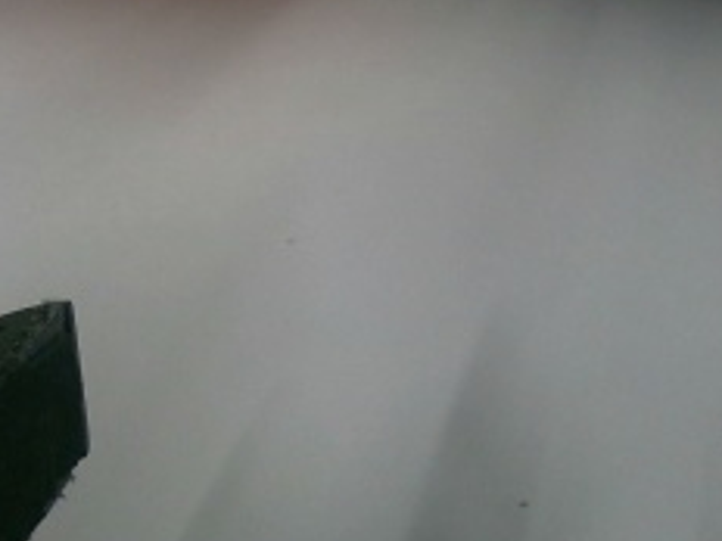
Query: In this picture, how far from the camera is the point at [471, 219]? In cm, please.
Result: Approx. 18.8 cm.
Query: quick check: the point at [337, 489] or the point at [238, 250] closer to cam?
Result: The point at [337, 489].
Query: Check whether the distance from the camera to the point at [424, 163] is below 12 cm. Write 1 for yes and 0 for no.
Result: 0
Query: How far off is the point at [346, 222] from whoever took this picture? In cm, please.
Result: Approx. 17.9 cm.
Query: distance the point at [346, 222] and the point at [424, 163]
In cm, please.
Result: Approx. 3.4 cm.
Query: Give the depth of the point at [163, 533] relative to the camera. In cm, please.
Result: Approx. 12.6 cm.
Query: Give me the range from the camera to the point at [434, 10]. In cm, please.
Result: Approx. 24.5 cm.
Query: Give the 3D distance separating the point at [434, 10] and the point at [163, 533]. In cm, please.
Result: Approx. 19.7 cm.
